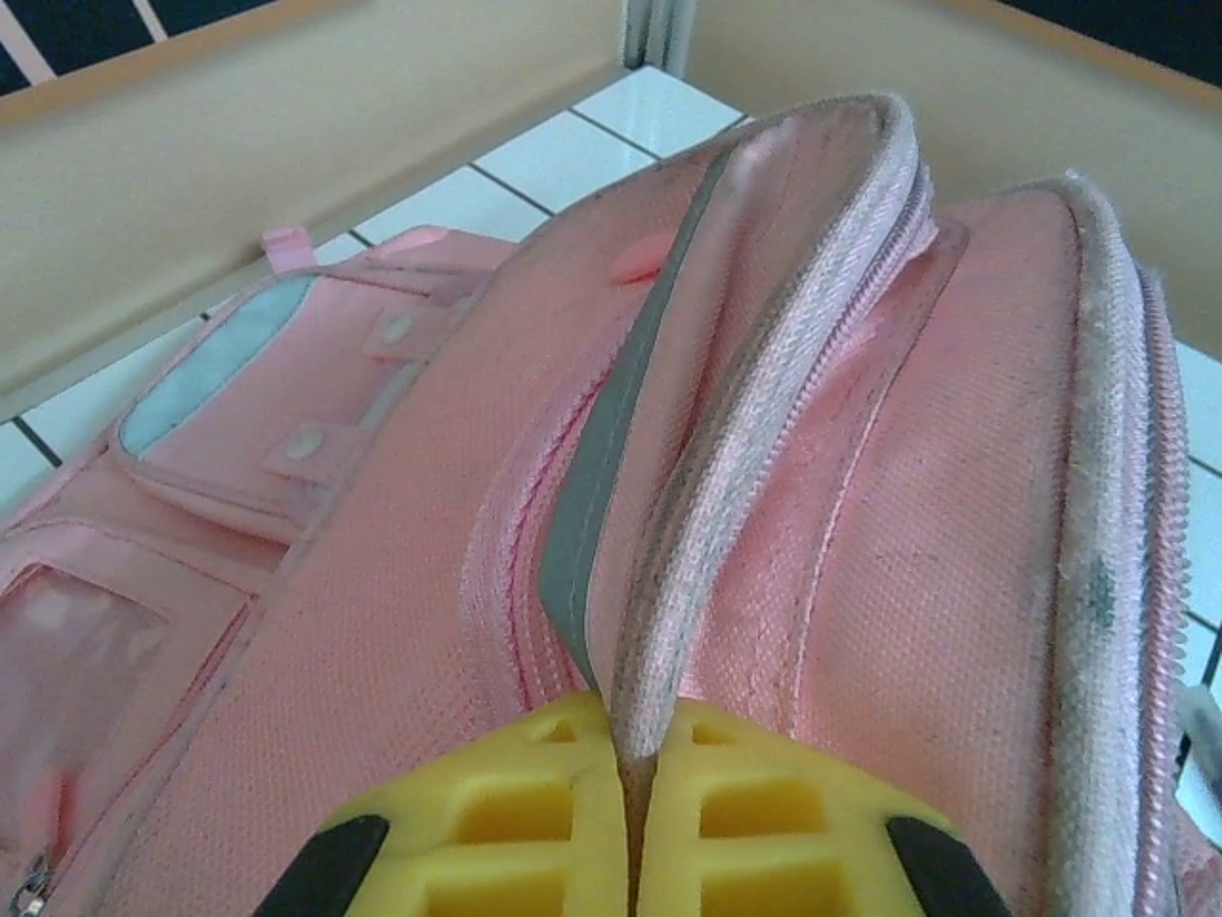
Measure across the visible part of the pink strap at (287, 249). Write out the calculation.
Physical size ≈ 2.6 cm
Opposite edges: (265, 256), (311, 243)
Size in pixels = sqrt((311 - 265)^2 + (256 - 243)^2) = 48 px
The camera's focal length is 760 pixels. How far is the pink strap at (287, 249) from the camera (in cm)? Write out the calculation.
Depth = focal length * physical size / size in pixels = 760 * 2.6 / 48 = 41.2 cm
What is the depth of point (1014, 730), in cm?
8.9
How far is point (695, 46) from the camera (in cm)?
61.9
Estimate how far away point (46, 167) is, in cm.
34.5
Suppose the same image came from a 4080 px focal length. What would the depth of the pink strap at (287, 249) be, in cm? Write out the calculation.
Depth = focal length * physical size / size in pixels = 4080 * 2.6 / 48 = 221.0 cm
